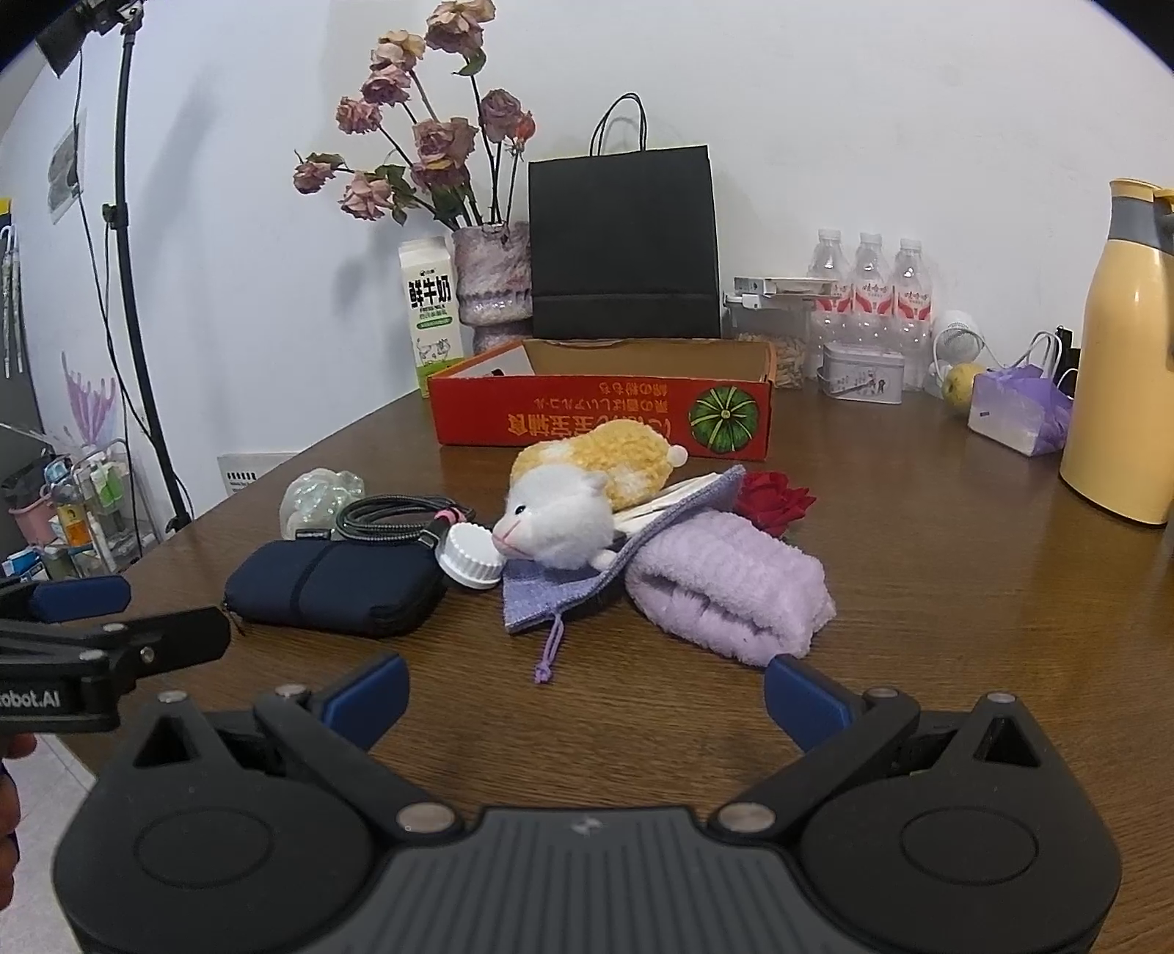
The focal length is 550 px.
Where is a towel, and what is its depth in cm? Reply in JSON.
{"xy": [731, 584], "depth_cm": 23.2}
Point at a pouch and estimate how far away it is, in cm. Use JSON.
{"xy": [334, 588], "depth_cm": 26.7}
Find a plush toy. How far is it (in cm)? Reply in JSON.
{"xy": [580, 496], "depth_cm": 27.2}
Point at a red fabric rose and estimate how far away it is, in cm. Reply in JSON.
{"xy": [775, 500], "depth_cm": 31.4}
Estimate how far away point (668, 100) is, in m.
0.61
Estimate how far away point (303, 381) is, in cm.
100.8
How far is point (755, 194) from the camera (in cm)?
65.0
